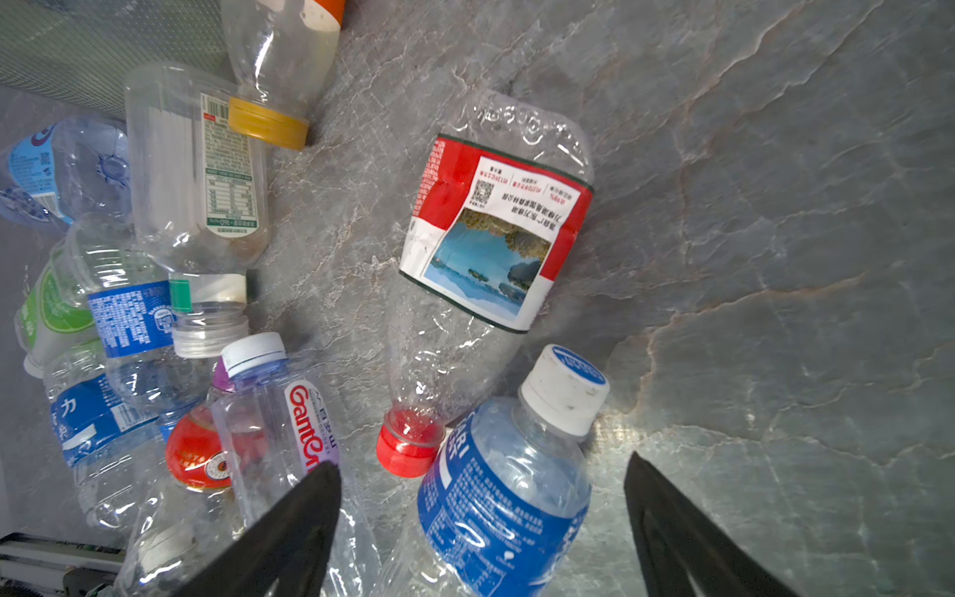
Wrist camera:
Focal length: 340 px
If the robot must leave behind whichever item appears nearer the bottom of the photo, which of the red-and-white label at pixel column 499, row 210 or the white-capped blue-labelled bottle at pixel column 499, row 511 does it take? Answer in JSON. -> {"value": "the red-and-white label"}
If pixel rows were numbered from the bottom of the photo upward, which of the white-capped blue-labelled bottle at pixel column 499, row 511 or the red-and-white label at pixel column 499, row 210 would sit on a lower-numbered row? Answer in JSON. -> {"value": "the white-capped blue-labelled bottle"}
